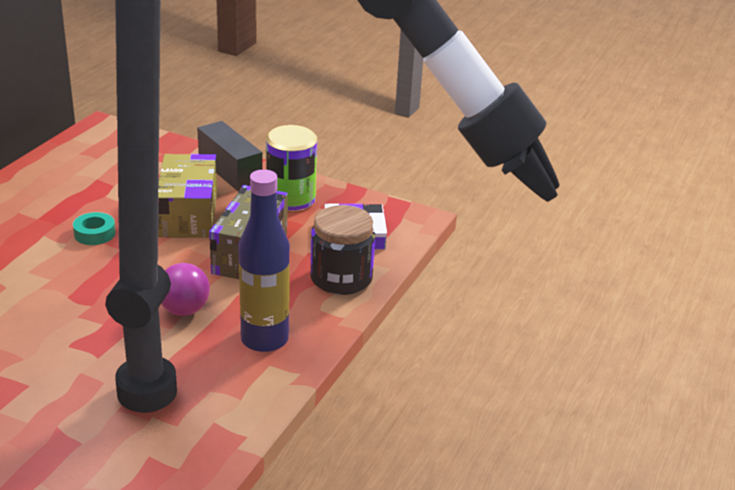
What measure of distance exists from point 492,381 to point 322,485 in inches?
18.22

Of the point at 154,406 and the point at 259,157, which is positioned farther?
the point at 259,157

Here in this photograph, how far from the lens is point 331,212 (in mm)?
1403

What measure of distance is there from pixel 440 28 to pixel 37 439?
0.634 meters

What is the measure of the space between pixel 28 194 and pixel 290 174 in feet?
1.300

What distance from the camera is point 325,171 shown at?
2.935 metres

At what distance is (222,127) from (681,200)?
1631mm

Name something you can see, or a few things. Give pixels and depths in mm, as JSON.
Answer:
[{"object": "bottle", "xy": [264, 269], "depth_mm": 1239}]

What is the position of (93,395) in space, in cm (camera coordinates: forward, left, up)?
(122.7, 31.6, -17.3)

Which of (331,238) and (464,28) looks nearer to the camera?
(331,238)

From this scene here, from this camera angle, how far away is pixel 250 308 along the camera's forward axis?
127.5 centimetres

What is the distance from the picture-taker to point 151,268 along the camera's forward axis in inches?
43.98

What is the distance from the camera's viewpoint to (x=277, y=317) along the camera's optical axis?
4.215 ft

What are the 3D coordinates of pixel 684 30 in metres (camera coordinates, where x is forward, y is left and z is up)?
(3.934, -1.172, 0.793)

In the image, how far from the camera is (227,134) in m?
1.654

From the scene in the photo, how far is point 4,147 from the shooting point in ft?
5.652

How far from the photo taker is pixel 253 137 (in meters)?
3.078

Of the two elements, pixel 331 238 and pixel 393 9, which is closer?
pixel 393 9
